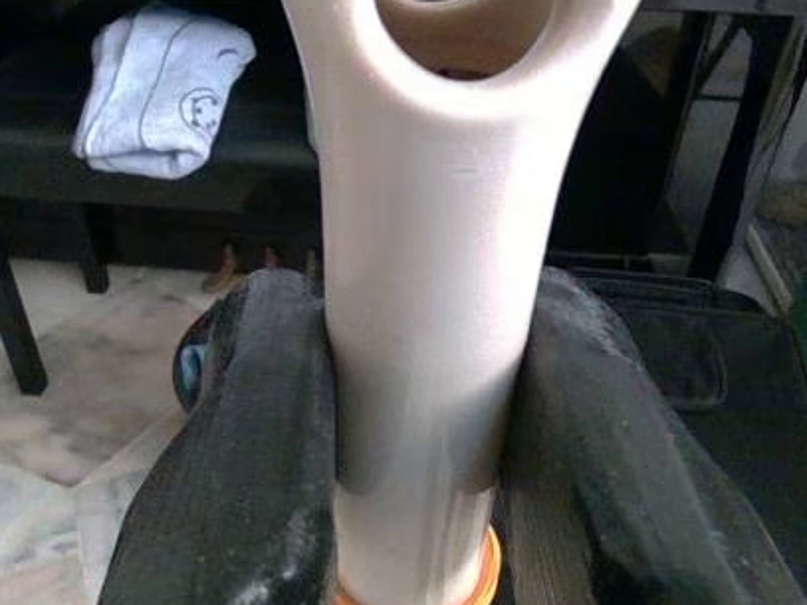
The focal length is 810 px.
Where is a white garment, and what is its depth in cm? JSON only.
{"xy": [169, 64], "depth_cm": 89.4}
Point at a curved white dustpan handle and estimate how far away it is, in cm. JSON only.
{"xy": [441, 169], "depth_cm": 6.3}
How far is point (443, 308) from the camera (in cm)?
7.2
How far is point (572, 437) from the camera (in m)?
0.067
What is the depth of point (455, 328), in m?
0.073
